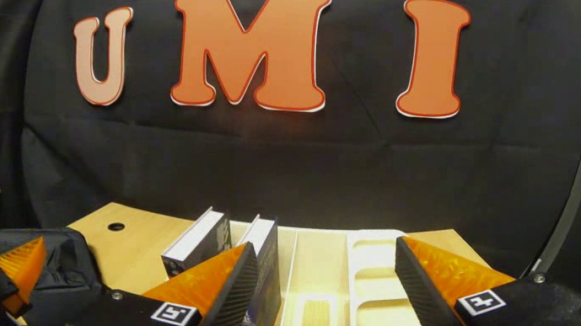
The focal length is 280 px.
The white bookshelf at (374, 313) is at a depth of 0.27 meters.
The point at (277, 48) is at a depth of 0.47 meters.
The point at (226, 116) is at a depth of 0.56 meters.
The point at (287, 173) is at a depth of 0.61 meters.
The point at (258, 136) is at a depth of 0.57 meters.
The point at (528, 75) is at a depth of 0.42 meters.
